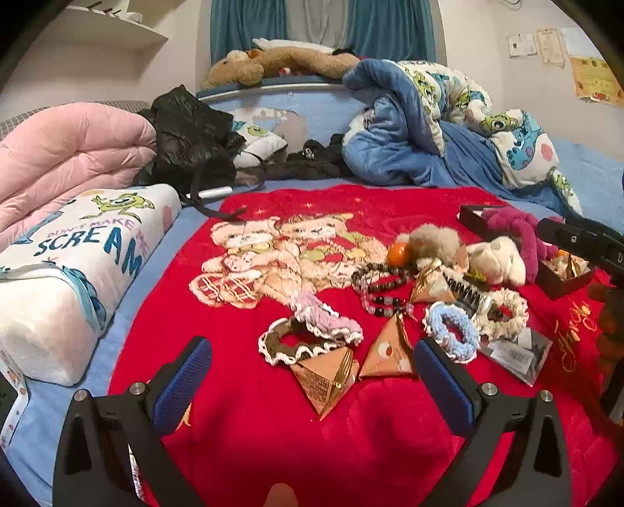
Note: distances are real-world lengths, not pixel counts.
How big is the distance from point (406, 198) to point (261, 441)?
640 millimetres

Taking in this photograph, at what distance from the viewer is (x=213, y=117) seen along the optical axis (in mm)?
903

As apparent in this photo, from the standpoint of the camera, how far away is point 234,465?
0.108 meters

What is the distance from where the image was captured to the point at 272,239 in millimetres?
402

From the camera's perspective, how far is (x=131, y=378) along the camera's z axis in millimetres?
151

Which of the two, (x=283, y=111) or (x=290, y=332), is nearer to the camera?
(x=290, y=332)

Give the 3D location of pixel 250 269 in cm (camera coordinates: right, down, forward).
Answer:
(-8.3, 0.4, 31.5)

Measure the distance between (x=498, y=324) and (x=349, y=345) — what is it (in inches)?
6.24

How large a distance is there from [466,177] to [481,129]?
15.11 inches

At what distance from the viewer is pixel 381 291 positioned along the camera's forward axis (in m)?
0.267

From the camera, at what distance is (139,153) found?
0.681 metres

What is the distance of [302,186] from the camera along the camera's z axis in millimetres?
820

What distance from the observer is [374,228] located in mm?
449

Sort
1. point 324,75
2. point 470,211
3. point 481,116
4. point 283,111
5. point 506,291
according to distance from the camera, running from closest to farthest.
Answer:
point 506,291, point 470,211, point 481,116, point 324,75, point 283,111

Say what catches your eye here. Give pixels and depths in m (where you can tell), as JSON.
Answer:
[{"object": "brown scrunchie", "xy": [269, 343], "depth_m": 0.187}, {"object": "white pillow", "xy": [70, 265]}, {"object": "red blanket", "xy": [250, 410], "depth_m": 0.147}, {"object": "small orange", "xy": [399, 254], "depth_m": 0.305}, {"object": "black bag", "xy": [187, 140], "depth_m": 0.674}]

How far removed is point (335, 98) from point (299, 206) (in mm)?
899

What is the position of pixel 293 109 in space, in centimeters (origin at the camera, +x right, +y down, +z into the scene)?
(-9.9, -83.9, 107.5)

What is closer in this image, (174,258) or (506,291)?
(506,291)
